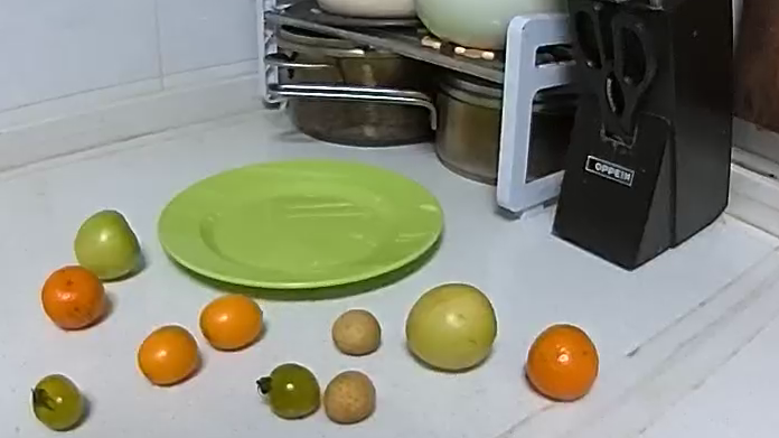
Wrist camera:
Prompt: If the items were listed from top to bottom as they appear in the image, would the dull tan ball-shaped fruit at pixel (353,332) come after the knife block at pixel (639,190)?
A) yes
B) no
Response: A

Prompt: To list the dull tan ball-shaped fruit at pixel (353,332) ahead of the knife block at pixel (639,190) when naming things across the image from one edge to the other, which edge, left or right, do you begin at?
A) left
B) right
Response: A

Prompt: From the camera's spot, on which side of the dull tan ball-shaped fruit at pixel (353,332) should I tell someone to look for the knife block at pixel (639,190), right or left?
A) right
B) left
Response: A

